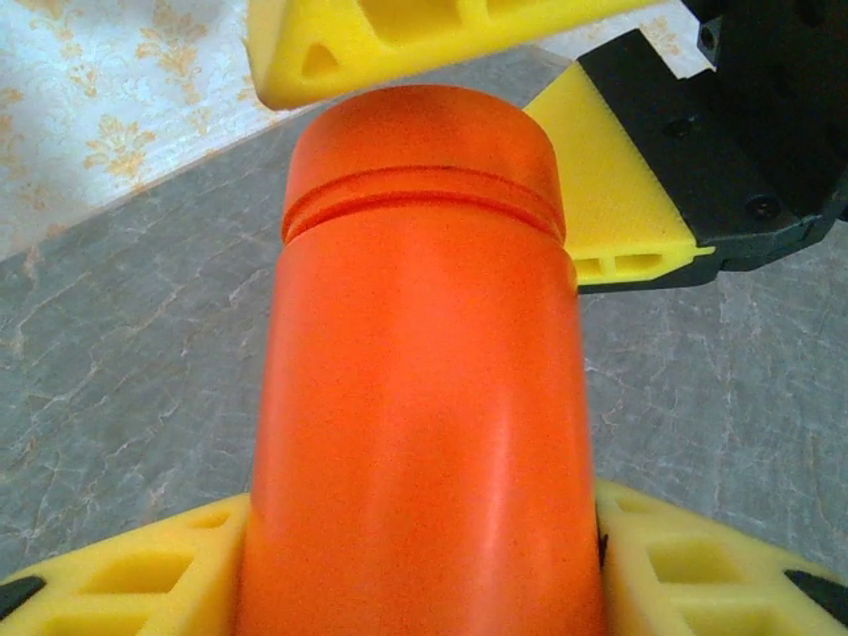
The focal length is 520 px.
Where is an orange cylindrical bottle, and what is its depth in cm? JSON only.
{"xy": [422, 502], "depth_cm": 6.1}
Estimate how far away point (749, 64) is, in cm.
10.1
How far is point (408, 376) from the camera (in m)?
0.065
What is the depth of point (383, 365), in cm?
6.6
